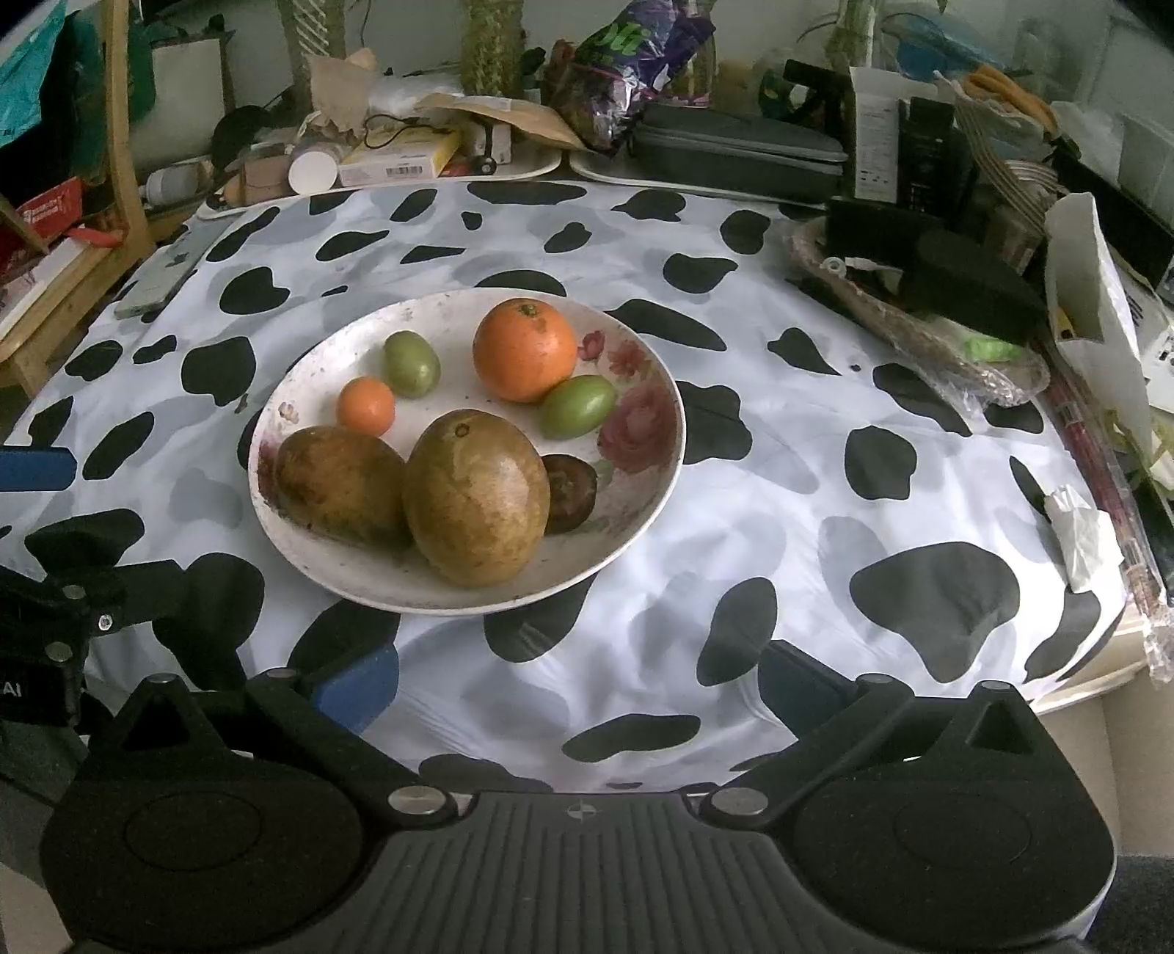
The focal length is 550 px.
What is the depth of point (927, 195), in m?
0.44
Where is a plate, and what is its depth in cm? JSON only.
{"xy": [637, 448], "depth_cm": 25.5}
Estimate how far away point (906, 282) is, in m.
0.32
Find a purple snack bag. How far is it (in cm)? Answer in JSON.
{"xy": [629, 61], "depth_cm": 42.0}
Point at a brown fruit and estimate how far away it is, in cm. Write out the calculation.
Pixel: (475, 478)
Edge pixels: (476, 410), (476, 586)
Size in pixels = 586 − 410 = 176 px
True size ≈ 6.2 cm
Depth = focal length × true size ÷ size in pixels = 550 × 6.2 ÷ 176 = 19.4 cm
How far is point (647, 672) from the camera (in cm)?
21.4
